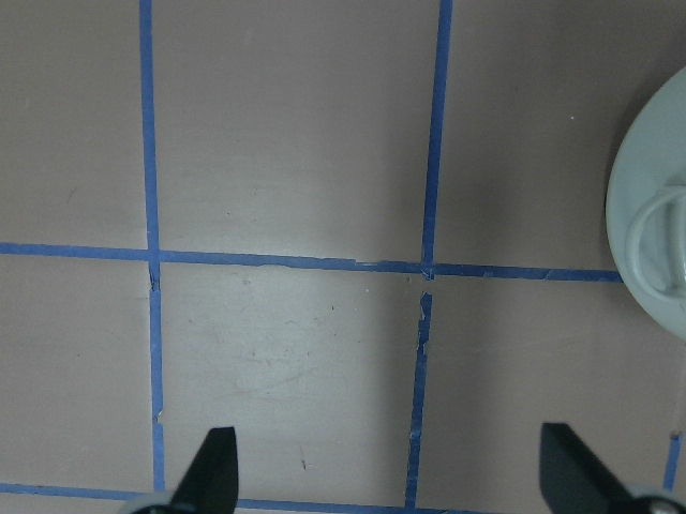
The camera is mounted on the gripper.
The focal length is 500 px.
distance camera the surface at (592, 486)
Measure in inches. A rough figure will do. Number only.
4

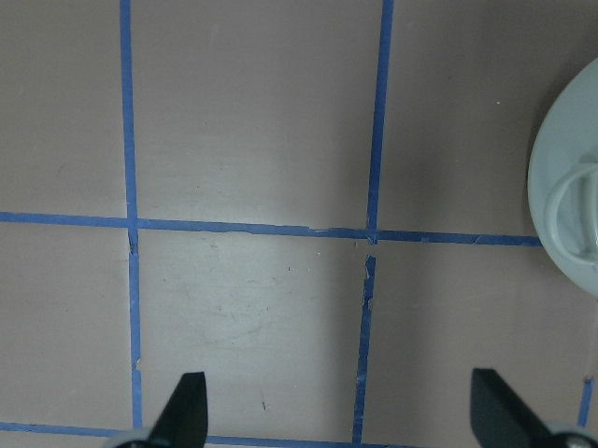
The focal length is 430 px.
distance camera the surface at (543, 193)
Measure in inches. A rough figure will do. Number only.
14

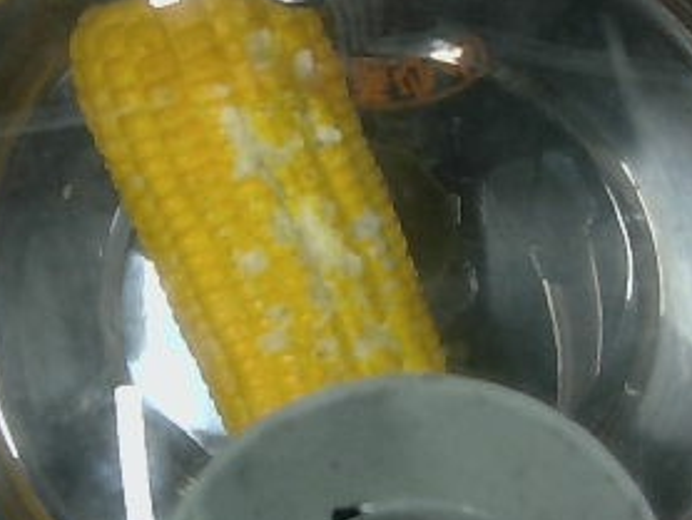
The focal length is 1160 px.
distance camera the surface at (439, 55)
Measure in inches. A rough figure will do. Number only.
10

